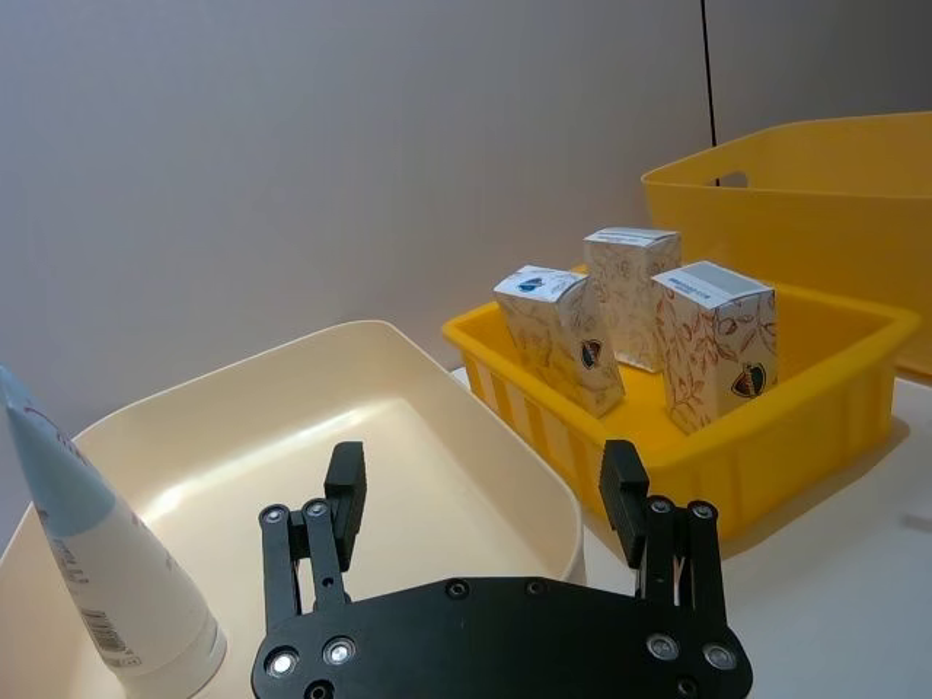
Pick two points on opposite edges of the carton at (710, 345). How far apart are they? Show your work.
Physical size ≈ 6.2 cm
Edges: (663, 349), (777, 341)
Apparent size = √((777 − 663)² + (349 − 341)²) = 114 px
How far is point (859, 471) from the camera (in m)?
0.30
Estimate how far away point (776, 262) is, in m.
0.40
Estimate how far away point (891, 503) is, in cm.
27.5
